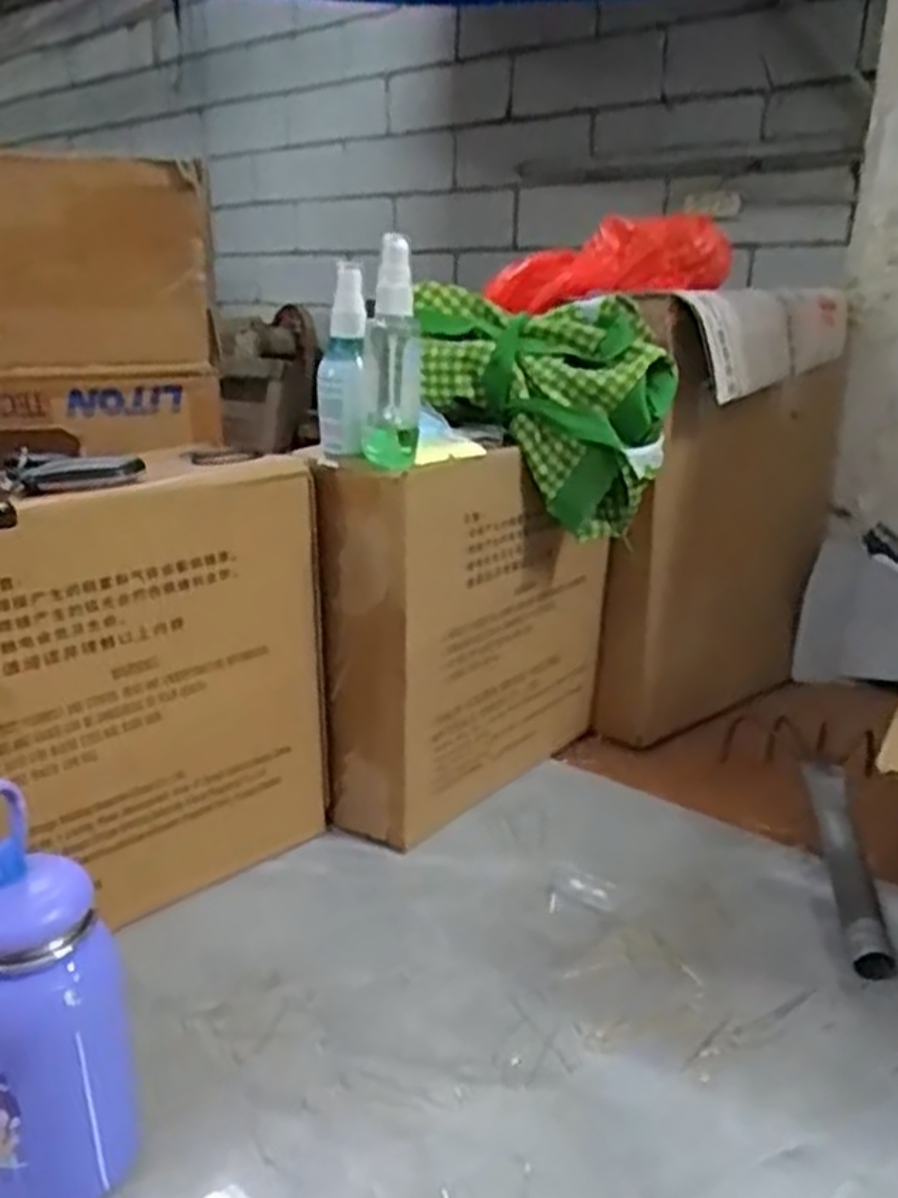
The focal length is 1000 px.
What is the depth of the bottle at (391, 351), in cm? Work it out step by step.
Edge pixels: (397, 233), (389, 471)
True span ≈ 14.8 cm
Apparent span = √((397 - 389)² + (471 - 233)²) = 238 px
Depth = focal length × true span / apparent span = 1000 × 14.8 / 238 = 62.2 cm
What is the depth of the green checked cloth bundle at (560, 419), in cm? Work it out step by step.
Edge pixels: (421, 394), (675, 394)
True span ≈ 18.5 cm
Apparent span = 675 - 421 = 254 px
Depth = focal length × true span / apparent span = 1000 × 18.5 / 254 = 72.8 cm
